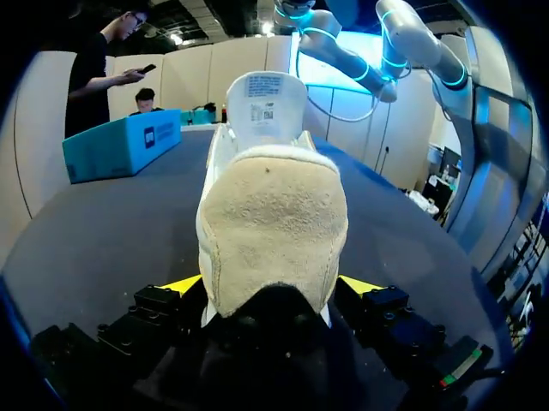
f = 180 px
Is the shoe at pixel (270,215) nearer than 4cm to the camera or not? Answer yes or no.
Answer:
no
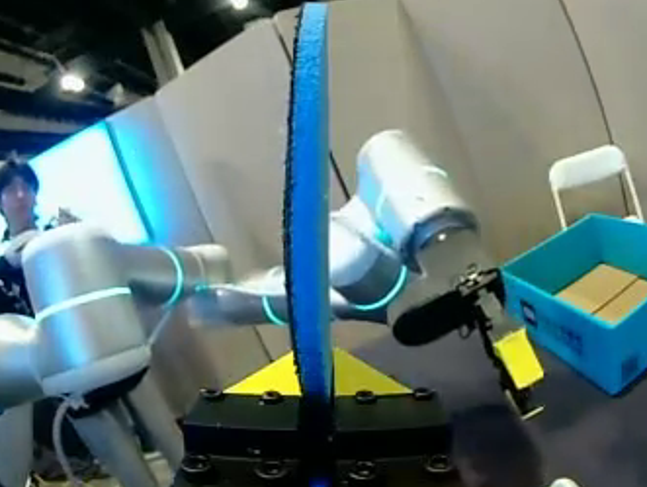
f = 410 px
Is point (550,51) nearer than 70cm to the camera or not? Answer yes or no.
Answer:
no
